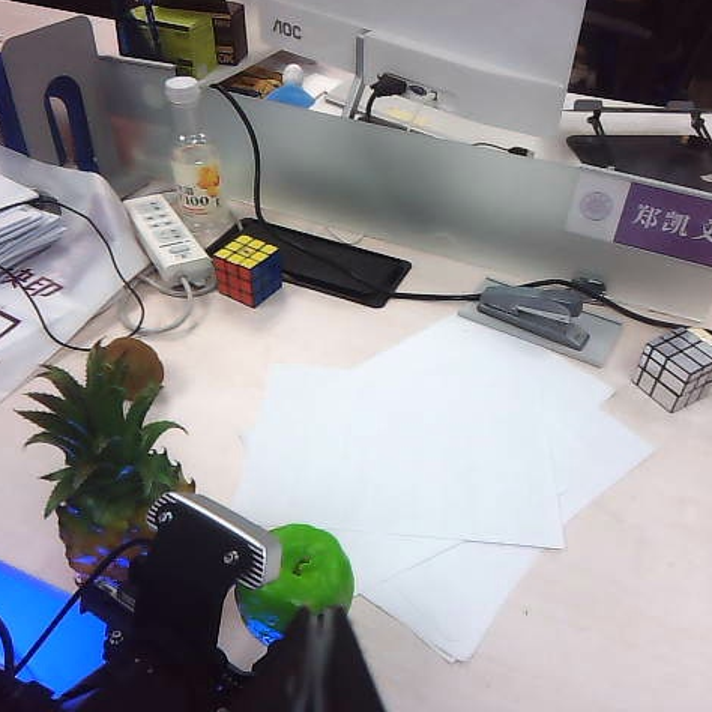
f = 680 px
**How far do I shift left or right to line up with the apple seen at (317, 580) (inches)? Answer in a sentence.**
Measured left/right from the fingertips, the apple seen at (317, 580) sits 1.5 inches to the left.

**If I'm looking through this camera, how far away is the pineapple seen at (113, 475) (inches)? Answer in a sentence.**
The depth of the pineapple seen at (113, 475) is 17.9 inches.

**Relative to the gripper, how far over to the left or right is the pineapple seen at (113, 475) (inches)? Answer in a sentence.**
With respect to the gripper tips, the lateral displacement of the pineapple seen at (113, 475) is 6.9 inches to the left.

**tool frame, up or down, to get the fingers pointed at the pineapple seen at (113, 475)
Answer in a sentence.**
To aim directly at the pineapple seen at (113, 475), the end effector must shift, in its own frame, down.

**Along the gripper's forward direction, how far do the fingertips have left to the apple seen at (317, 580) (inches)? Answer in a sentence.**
Along the tool axis, the apple seen at (317, 580) sits beyond the tool tip by 9.3 inches.

